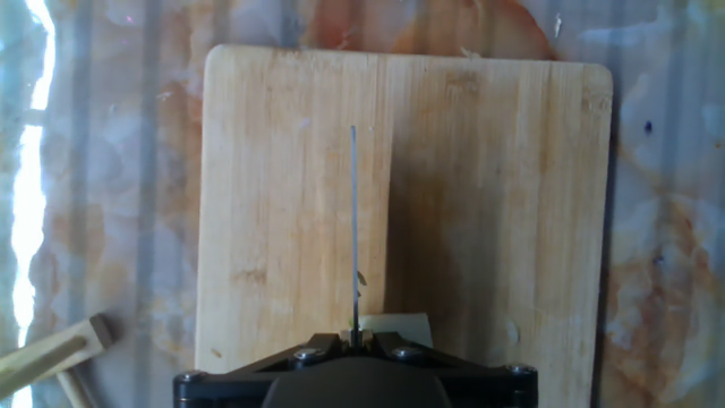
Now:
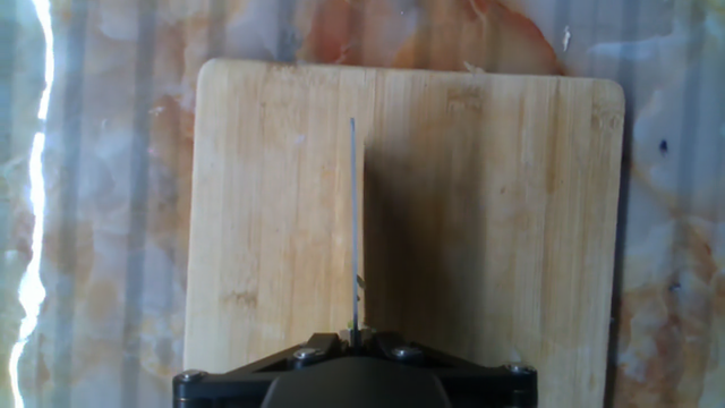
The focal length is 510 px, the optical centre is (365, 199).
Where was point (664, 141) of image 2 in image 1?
[649, 122]
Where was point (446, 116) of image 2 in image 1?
[445, 99]
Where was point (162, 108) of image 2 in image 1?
[169, 93]
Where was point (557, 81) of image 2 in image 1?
[550, 65]
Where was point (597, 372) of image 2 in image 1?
[587, 340]
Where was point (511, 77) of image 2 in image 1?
[506, 62]
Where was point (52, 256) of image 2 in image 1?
[63, 239]
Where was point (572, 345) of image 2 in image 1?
[564, 315]
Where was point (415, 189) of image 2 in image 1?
[416, 170]
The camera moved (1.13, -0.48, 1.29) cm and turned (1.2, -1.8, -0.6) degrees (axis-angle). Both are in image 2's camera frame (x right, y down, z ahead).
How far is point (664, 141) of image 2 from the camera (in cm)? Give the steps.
In image 1: (649, 122)
Lens distortion: small
Corrected for the turn = (649, 122) rotated by (-1.2, 1.8, 0.6) degrees = (670, 135)
Parallax in x = 670 - 664 = 6 px, too small to triangulate
Estimated depth ~ 30.2 cm
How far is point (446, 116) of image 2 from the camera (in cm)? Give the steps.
In image 1: (445, 99)
Lens distortion: small
Corrected for the turn = (445, 99) rotated by (-1.2, 1.8, 0.6) degrees = (462, 110)
Parallax in x = 462 - 446 = 16 px
Pixels from centre = 462 - 365 = 97 px
Depth = (focal length * move right - pixels from centre * move ahead) / parallax = (510 * 1.13 - 97 * 1.29) / 16 = (576.3 - 125.13) / 16 = 451.17 / 16 = 28.2 cm
